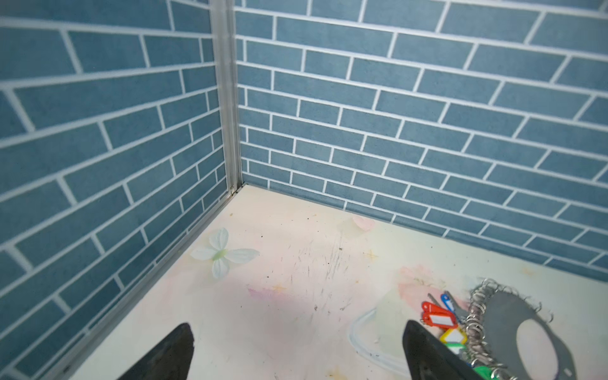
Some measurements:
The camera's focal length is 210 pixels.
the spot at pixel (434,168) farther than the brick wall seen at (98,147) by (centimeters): 17.4
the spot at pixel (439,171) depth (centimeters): 44.9
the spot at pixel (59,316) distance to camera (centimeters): 28.1
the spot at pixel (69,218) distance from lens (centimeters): 26.5
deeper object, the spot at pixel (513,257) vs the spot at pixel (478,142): spot at pixel (513,257)
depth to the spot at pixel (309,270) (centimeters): 38.1
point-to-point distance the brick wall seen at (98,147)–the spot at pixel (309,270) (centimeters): 34.7
